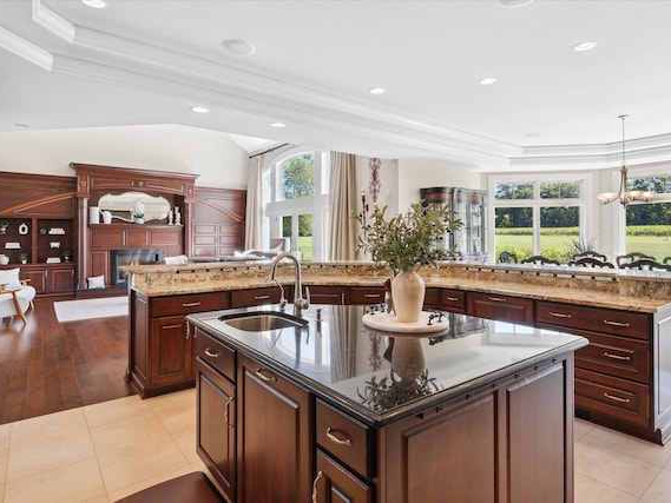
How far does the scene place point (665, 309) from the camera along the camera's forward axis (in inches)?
104

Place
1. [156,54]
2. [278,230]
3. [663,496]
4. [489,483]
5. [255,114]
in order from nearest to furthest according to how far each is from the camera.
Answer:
[489,483]
[663,496]
[156,54]
[255,114]
[278,230]

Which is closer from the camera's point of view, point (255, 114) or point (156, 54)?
point (156, 54)

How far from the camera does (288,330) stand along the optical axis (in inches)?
75.3

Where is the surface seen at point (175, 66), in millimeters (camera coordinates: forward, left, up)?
(3177, 1295, 1495)

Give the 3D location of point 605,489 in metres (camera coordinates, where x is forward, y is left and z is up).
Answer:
(2.13, -1.45, -1.28)

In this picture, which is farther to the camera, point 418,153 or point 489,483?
point 418,153

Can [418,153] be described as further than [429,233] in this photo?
Yes

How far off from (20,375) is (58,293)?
5.82m

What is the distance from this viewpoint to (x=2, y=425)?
2.82 m

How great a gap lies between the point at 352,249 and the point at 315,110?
3258mm

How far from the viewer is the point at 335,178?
722 cm

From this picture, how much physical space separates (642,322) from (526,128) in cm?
378

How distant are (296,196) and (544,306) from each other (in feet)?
23.6

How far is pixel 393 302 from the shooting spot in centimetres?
197

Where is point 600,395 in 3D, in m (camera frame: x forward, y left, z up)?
(2.77, -1.85, -1.00)

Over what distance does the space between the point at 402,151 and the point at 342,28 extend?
2.76 meters

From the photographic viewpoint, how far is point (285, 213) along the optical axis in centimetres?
997

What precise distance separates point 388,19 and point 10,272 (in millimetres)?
7454

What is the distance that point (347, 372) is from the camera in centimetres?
131

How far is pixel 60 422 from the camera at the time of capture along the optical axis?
2.90 m

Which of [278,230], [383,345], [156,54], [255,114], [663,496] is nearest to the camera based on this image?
[383,345]

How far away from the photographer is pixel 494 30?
2.90 metres
